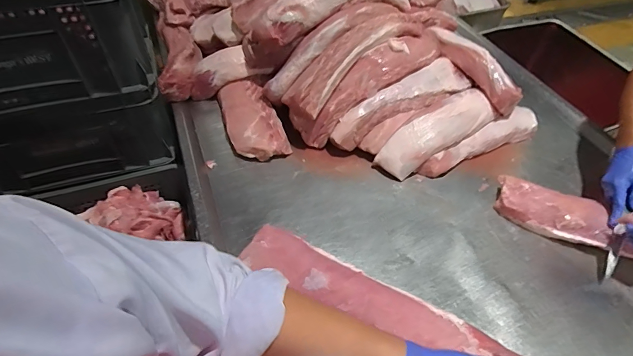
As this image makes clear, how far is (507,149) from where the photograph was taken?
104.2 centimetres

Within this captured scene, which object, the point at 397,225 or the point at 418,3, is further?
the point at 418,3

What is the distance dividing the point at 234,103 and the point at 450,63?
61.4 centimetres

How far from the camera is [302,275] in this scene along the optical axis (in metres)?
0.699

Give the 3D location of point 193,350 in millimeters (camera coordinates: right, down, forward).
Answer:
(-121, 170, 373)

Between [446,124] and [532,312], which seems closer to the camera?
[532,312]

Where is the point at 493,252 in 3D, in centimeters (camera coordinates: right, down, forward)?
(39.0, 16.5, 83.3)

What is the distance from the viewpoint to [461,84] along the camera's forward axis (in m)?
1.038

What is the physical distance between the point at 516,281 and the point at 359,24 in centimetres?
70.6

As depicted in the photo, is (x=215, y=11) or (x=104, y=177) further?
(x=215, y=11)

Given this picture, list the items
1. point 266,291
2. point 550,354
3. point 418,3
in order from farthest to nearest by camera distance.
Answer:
1. point 418,3
2. point 550,354
3. point 266,291

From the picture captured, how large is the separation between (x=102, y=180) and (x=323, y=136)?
0.597m

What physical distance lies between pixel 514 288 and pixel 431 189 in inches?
11.15

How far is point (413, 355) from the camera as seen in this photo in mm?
395

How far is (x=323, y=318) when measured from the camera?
16.54 inches

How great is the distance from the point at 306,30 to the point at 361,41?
153 mm

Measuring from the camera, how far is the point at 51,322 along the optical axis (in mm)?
231

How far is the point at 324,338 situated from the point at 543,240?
0.681 metres

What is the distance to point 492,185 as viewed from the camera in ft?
3.169

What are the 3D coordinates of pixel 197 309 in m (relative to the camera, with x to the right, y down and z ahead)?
(-0.111, 0.122, 0.353)

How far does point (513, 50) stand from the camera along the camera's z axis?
1.780 m

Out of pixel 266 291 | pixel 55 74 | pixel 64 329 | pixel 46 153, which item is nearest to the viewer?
pixel 64 329

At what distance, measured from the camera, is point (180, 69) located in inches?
42.18
